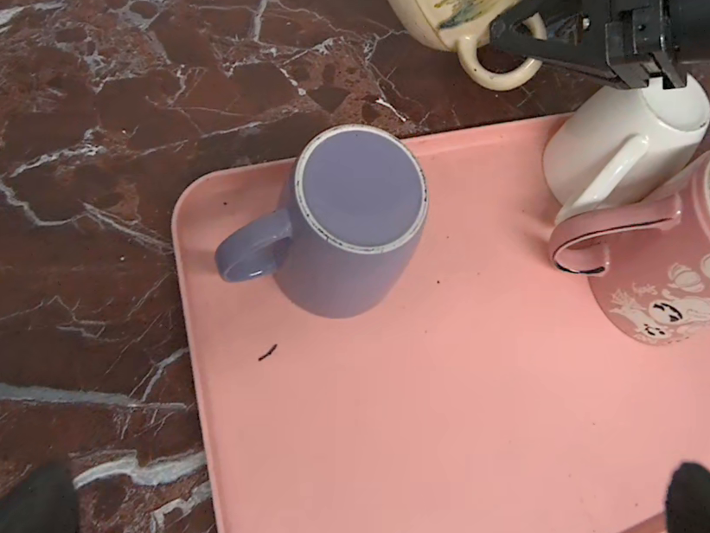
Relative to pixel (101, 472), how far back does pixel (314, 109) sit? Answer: 9.8 centimeters
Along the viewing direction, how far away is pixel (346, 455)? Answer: 35.1 centimeters
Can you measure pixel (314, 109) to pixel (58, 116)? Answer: 17.2 centimeters
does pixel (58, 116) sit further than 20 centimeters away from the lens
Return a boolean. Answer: True
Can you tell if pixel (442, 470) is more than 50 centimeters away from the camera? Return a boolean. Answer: False
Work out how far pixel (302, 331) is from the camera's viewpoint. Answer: 36.9 centimeters
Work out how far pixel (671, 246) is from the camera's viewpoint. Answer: 33.8 centimeters
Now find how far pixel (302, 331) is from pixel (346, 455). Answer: 7.0 centimeters
